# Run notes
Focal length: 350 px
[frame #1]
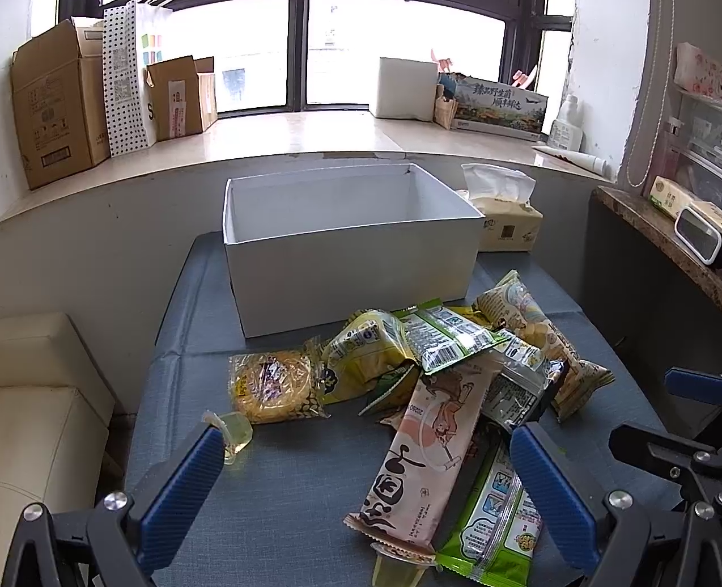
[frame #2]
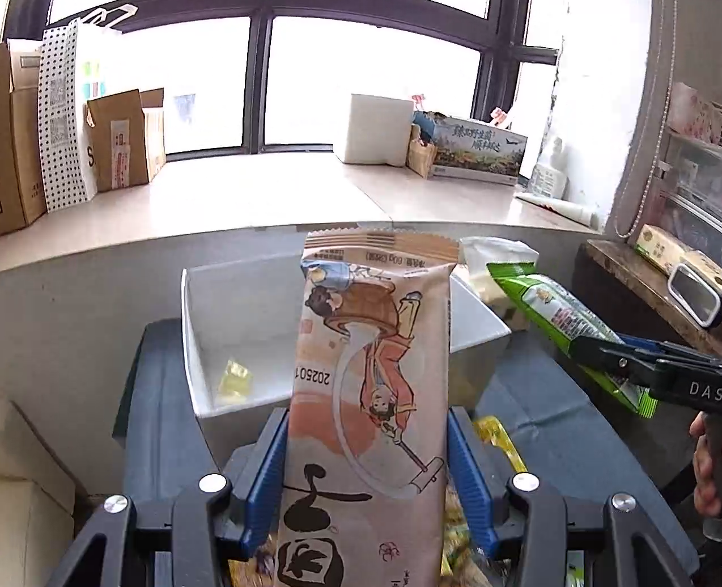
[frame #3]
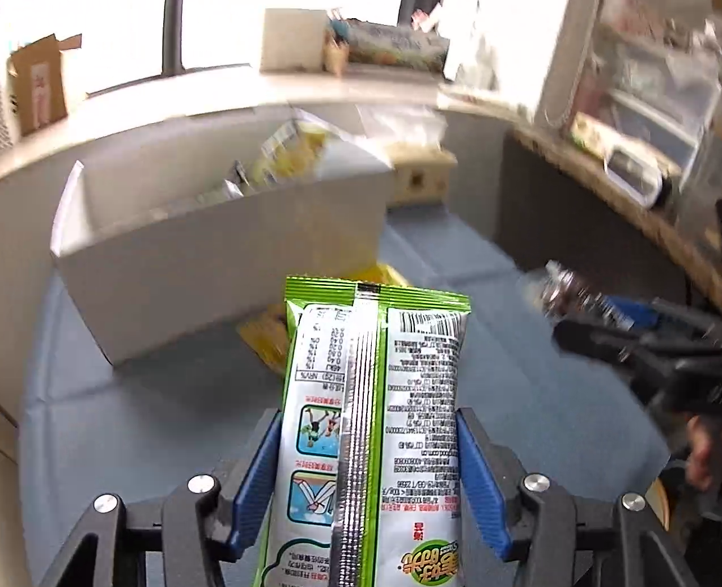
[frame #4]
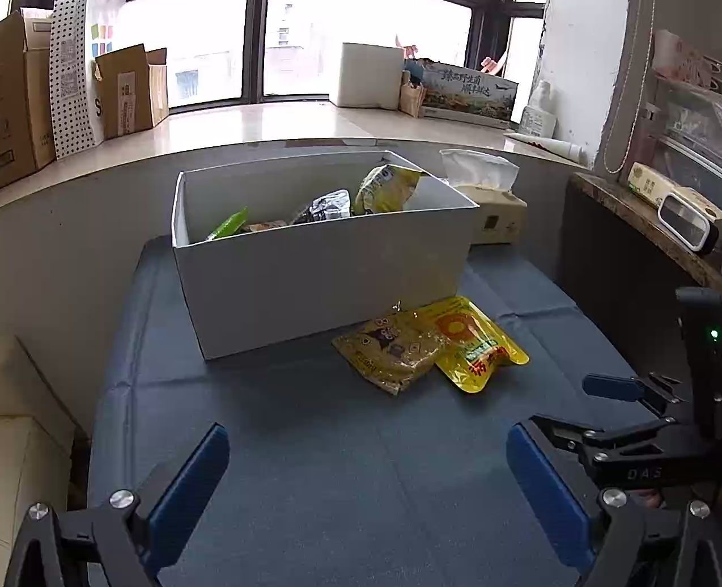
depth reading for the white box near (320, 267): 294 mm
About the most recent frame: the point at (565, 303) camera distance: 423 mm
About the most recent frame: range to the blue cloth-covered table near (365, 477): 226 mm
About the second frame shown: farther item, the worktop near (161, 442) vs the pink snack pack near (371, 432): the worktop
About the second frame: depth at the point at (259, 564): 196 mm
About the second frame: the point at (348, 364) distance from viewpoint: 117 mm
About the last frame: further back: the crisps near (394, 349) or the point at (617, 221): the point at (617, 221)
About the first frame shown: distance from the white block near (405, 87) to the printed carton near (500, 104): 265 mm
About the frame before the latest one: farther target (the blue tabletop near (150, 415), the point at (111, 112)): the point at (111, 112)
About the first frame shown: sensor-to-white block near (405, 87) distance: 816 mm
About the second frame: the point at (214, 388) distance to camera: 362 mm
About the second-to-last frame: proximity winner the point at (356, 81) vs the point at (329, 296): the point at (329, 296)
